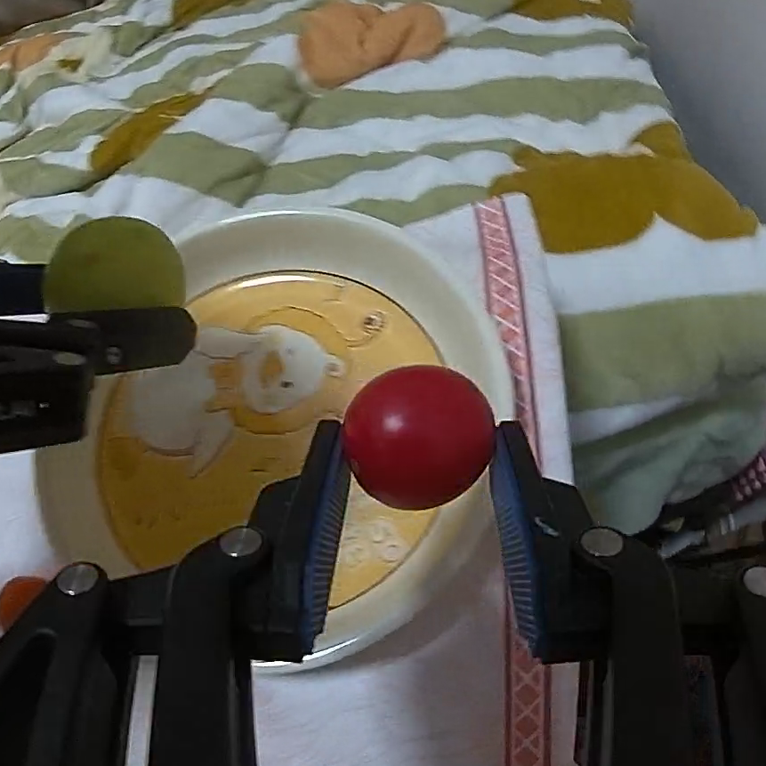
Across, is the red tomato located at <421, 428> bigger than 71 millimetres?
No
how far away is the red tomato located at <421, 428> from the camera in this shot
Roughly is fine.
102 millimetres
